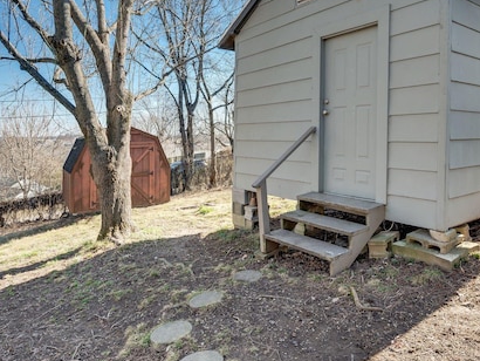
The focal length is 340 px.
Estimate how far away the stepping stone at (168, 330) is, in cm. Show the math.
Endpoints: (149, 338), (192, 326)
True span ≈ 32.9 cm
Span in pixels = √((192 − 149)² + (338 − 326)²) = 45 px
Distance from the camera = focal length × true span ÷ span in pixels = 340 × 32.9 ÷ 45 = 248.6 cm
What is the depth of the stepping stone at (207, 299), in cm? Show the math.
Endpoints: (188, 304), (223, 294)
True span ≈ 31.6 cm
Span in pixels = √((223 − 188)² + (304 − 294)²) = 36 px
Distance from the camera = focal length × true span ÷ span in pixels = 340 × 31.6 ÷ 36 = 298.4 cm
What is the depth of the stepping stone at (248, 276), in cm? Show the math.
Endpoints: (233, 275), (262, 276)
True span ≈ 27.6 cm
Span in pixels = √((262 − 233)² + (276 − 275)²) = 29 px
Distance from the camera = focal length × true span ÷ span in pixels = 340 × 27.6 ÷ 29 = 323.6 cm
